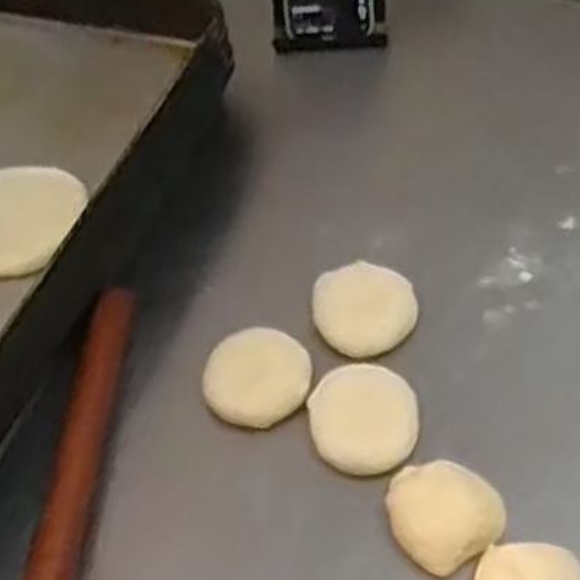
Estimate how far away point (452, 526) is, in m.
0.571
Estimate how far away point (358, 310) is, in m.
0.673
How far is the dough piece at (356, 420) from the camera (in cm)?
62.5
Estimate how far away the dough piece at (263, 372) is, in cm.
65.0
